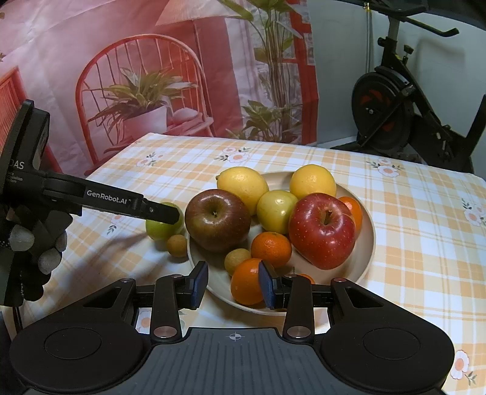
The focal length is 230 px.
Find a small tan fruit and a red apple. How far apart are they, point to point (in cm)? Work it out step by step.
Small tan fruit: pixel (176, 243), depth ≈ 23.7 cm
Red apple: pixel (321, 224), depth ≈ 17.5 cm
Difference in the image plane ≈ 13.5 cm
Depth difference = 23.7 - 17.5 = 6.2 cm
Straight-line distance = √(difference in the image plane² + depth difference²) = √(13.5² + 6.2²) = 14.9 cm
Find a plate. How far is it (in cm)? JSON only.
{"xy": [353, 269], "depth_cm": 18.4}
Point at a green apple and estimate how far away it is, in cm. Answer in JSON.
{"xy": [157, 231], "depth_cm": 24.7}
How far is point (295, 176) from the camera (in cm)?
24.4
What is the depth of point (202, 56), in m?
0.579
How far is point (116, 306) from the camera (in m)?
0.065
